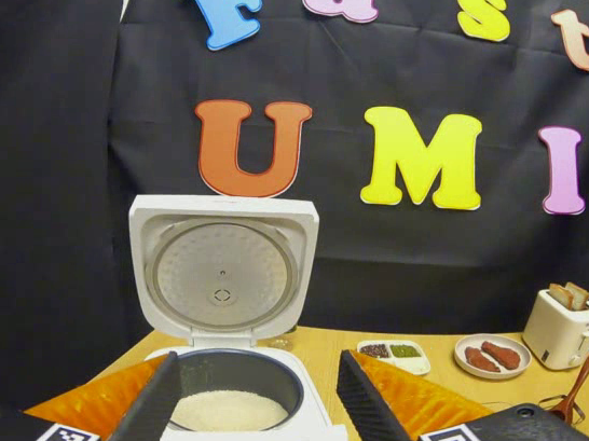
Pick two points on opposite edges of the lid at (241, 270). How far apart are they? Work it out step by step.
Actual span ≈ 22.1 cm
Opposite edges: (134, 268), (311, 272)
Span in pixels = √((311 − 134)² + (272 − 268)²) = 177 px
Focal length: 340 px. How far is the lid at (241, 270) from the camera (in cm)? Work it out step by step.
Distance from the camera = focal length × actual span ÷ span in pixels = 340 × 22.1 ÷ 177 = 42.5 cm
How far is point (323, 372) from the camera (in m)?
0.59
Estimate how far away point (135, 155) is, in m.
0.87
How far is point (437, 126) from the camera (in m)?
0.79
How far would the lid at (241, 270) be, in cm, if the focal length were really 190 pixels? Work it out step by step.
Distance from the camera = focal length × actual span ÷ span in pixels = 190 × 22.1 ÷ 177 = 23.7 cm
